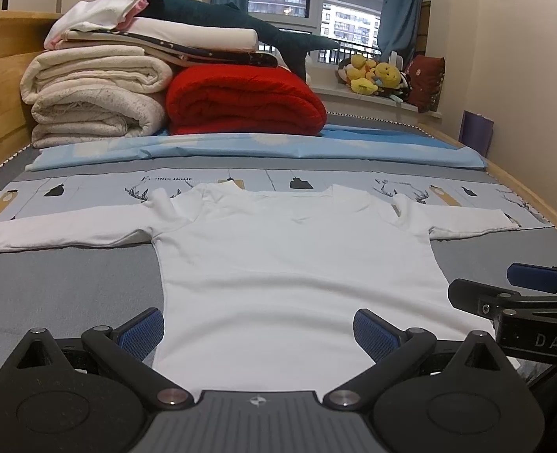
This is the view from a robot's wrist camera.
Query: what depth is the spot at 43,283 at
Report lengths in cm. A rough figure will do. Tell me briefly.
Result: Along the camera's viewing axis, the spot at 43,283 is 34 cm out.
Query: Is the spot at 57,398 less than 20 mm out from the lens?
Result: nope
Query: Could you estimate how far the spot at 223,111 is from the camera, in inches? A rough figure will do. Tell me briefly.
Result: The estimated depth of the spot at 223,111 from the camera is 37 in.
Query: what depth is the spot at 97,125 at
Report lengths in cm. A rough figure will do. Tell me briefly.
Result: From the lens, the spot at 97,125 is about 83 cm away.
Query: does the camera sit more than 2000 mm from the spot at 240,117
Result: nope
